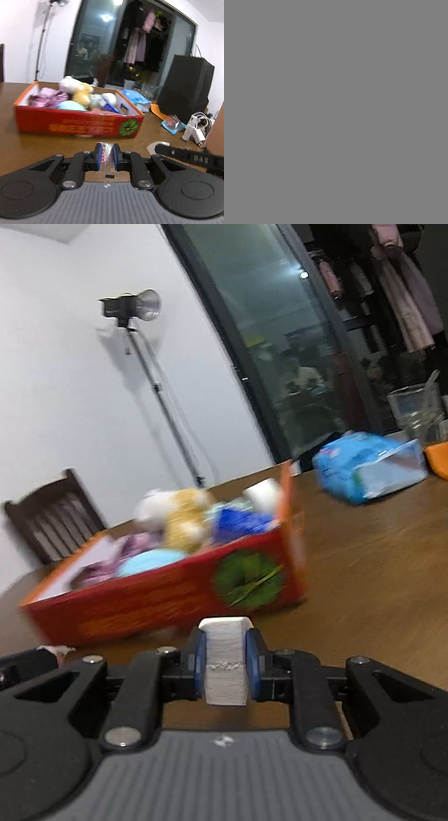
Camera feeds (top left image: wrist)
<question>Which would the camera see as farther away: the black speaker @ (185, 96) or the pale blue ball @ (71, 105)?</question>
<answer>black speaker</answer>
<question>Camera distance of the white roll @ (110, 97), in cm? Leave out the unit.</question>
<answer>47.2</answer>
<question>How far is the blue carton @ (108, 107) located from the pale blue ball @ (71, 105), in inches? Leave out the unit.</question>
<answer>4.5</answer>
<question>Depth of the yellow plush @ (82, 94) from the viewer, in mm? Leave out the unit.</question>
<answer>415</answer>
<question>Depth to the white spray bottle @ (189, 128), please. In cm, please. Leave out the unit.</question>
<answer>40.6</answer>
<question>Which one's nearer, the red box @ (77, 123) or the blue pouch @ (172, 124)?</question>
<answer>red box</answer>
